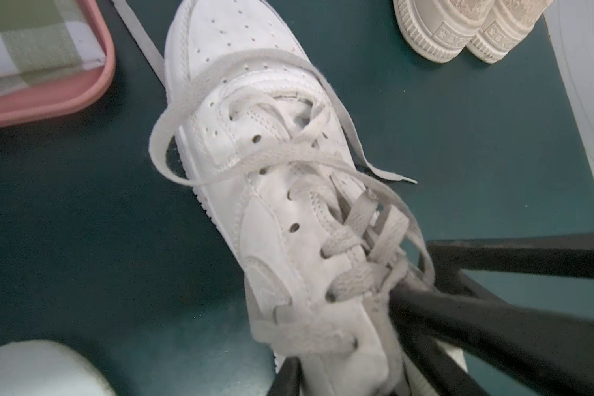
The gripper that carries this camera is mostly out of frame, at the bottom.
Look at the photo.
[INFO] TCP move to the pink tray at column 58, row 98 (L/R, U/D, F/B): 13.0 cm to the left, 8.2 cm up, 7.4 cm forward.
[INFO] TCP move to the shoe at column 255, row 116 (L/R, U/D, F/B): 3.4 cm to the left, 7.6 cm up, 6.0 cm forward.
